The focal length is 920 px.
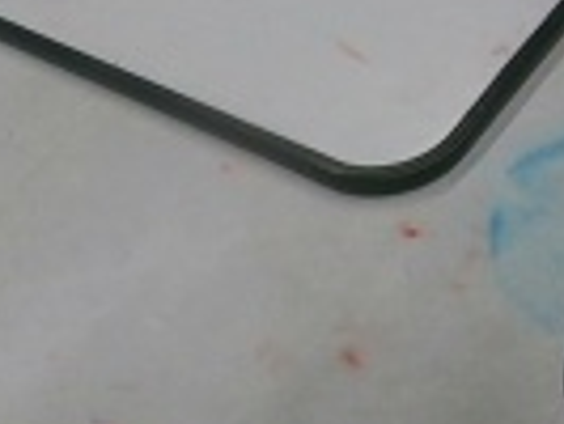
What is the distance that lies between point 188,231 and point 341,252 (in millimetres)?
31

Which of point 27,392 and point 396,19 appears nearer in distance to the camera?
point 27,392

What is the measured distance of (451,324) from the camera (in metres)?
0.16

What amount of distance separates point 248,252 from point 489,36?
0.07 metres

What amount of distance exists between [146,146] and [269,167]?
0.03 meters

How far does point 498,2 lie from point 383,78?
0.03 m

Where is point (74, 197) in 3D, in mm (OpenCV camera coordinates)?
(-44, -3, 194)

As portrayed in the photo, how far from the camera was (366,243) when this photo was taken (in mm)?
176

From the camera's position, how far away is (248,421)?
155 millimetres

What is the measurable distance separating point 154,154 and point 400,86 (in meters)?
0.05

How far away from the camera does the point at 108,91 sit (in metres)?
0.21

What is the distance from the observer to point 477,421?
0.15m

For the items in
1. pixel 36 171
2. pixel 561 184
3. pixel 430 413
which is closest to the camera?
pixel 430 413

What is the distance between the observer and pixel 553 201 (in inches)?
6.91

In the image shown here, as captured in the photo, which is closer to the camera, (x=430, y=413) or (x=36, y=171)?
(x=430, y=413)

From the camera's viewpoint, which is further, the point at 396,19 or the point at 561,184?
the point at 396,19

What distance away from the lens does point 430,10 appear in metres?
0.21

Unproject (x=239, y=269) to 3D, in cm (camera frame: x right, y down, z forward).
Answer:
(-0.8, 1.1, 17.6)

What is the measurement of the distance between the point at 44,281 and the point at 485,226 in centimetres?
8.5

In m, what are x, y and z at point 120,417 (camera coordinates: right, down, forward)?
(-0.029, 0.036, 0.158)

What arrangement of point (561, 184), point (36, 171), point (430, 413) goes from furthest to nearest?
point (36, 171), point (561, 184), point (430, 413)

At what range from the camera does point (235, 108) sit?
0.654ft

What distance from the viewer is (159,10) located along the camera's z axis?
0.23 metres
